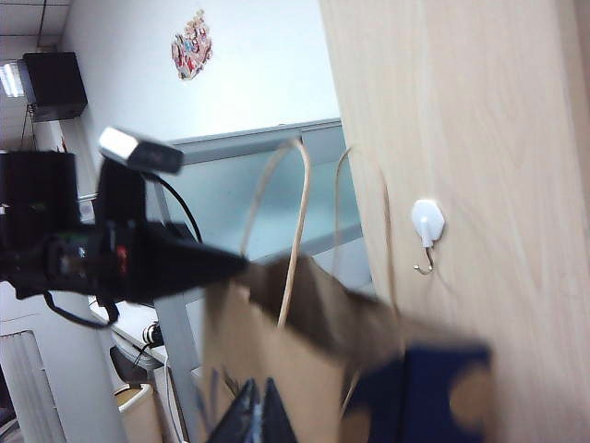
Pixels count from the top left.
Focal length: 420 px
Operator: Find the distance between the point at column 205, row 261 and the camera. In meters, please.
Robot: About 0.313 m from the camera.
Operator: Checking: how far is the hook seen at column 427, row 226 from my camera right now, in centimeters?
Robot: Around 29.9 cm.
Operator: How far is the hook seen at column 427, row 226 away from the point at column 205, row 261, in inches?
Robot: ~6.5 in
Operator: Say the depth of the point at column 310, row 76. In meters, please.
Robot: I'd say 1.401 m.
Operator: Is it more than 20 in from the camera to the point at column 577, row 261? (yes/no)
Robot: No.
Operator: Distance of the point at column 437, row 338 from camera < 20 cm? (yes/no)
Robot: No.
